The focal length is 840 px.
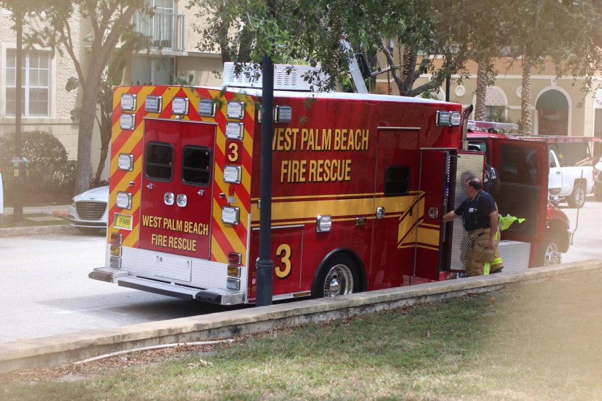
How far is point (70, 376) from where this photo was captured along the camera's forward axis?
6621 millimetres

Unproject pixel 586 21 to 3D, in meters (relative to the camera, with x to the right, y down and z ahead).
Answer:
(2.86, -1.79, 8.37)

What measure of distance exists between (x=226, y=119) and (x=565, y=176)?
2003 centimetres

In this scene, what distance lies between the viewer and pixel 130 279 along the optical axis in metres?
10.0

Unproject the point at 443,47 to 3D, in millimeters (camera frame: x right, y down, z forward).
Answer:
(2034, -2187, 11914)

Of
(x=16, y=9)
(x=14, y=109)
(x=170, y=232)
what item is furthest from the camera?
(x=14, y=109)

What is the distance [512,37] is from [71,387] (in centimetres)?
684

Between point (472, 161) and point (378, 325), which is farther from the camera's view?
point (472, 161)

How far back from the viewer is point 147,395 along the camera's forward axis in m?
6.05

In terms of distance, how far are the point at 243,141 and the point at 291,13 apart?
6.20 feet

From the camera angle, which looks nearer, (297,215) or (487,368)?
(487,368)

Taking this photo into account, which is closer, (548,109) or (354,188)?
(354,188)

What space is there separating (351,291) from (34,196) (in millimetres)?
15243

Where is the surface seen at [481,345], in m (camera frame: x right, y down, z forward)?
(1.69, 1.36, 7.83)

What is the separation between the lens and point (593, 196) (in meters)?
33.2

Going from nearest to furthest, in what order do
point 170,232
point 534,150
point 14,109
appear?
point 170,232, point 534,150, point 14,109

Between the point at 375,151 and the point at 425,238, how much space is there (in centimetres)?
147

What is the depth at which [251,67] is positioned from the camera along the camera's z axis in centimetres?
1055

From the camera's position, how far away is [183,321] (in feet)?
25.8

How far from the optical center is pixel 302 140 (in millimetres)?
9641

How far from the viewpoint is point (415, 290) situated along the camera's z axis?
32.2ft

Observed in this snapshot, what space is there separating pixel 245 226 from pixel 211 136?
3.69 ft

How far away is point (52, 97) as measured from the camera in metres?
25.2
